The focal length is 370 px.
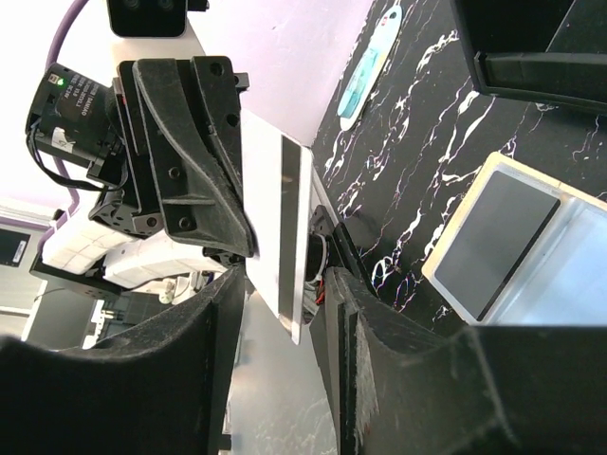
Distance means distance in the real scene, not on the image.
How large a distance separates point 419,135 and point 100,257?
0.40m

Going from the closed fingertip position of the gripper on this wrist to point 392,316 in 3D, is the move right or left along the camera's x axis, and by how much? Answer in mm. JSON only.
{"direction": "right", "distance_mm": 30}

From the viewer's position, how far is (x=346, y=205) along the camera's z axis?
0.48 m

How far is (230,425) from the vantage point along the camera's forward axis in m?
0.73

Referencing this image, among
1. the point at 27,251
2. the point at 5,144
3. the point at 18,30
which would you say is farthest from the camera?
the point at 27,251

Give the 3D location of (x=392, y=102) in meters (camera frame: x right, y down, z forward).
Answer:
(0.101, -0.148, 0.429)

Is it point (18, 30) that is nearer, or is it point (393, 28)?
point (393, 28)

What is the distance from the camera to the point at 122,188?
0.31 m

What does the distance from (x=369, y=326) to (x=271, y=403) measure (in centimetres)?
53.0

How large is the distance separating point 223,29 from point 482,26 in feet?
1.53

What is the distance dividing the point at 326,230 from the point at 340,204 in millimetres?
39

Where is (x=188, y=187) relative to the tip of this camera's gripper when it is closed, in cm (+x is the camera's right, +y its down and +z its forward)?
(-5.9, -4.2, 6.5)

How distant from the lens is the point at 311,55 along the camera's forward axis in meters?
0.62

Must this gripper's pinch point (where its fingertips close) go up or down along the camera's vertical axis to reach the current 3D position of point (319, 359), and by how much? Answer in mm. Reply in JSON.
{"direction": "down", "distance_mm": 135}

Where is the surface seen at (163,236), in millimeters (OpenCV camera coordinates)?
(-174, 7, 461)

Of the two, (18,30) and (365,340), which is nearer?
(365,340)

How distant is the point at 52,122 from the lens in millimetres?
248

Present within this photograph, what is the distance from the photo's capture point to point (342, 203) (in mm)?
487

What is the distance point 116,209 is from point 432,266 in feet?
0.88

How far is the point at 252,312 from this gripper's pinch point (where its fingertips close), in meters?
0.65

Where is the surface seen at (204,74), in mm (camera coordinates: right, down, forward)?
(-55, -87, 205)

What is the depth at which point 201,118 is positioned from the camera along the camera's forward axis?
0.665 ft

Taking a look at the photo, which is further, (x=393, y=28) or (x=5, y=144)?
(x=5, y=144)

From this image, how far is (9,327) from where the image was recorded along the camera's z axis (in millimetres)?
2562

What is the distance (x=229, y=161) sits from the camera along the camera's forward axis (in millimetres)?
186

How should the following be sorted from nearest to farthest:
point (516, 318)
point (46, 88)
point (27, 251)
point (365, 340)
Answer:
point (365, 340)
point (516, 318)
point (46, 88)
point (27, 251)

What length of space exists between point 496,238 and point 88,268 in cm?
47.4
